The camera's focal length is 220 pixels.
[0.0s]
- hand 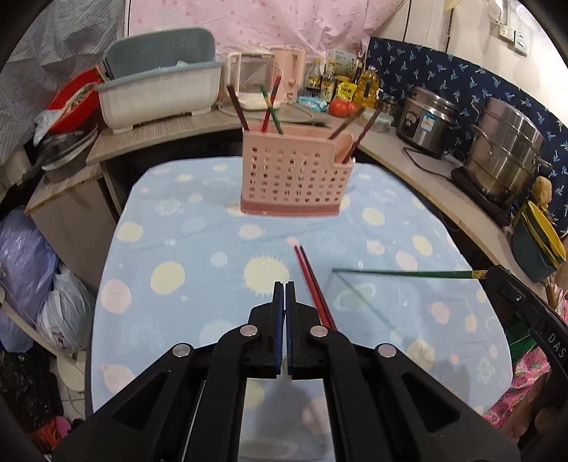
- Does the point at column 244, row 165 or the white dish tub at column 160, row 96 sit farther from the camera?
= white dish tub at column 160, row 96
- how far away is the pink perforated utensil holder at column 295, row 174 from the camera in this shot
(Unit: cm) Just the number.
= 33.2
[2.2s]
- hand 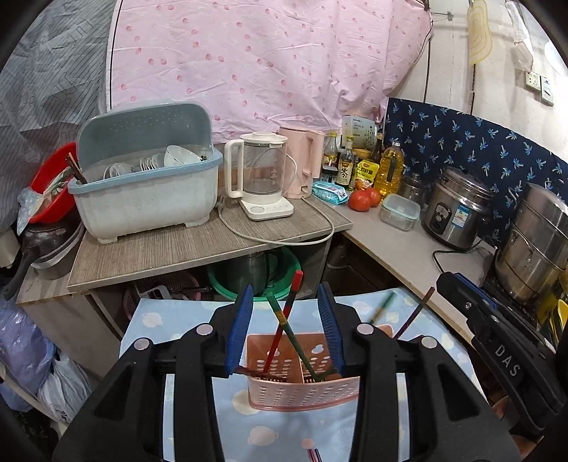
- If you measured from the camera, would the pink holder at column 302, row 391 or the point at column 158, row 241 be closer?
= pink holder at column 302, row 391
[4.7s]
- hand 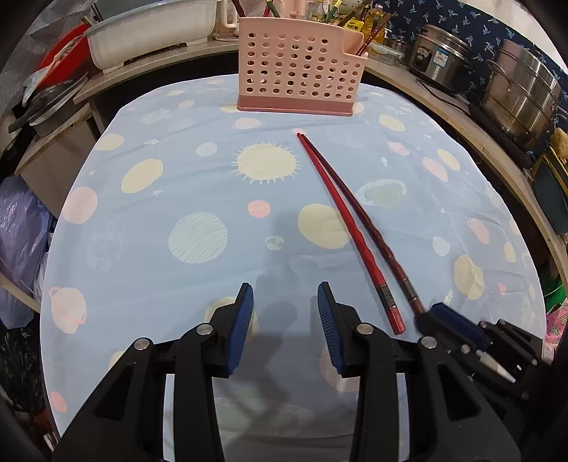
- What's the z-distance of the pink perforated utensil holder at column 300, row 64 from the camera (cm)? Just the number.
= 22.9
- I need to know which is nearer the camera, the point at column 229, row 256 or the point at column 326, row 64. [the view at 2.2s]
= point at column 229, row 256
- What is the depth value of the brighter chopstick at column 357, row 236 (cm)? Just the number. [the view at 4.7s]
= 17.1
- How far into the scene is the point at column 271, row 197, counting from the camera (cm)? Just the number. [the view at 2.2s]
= 63.1
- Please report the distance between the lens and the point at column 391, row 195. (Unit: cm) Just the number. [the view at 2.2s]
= 79.4
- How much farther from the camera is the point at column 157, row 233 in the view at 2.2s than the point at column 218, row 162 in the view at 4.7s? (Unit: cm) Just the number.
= 28.4
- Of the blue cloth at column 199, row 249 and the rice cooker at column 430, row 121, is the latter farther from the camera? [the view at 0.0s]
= Yes.
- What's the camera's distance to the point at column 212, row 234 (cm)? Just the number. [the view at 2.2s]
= 52.4
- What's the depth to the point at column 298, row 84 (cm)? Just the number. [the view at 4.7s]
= 25.6
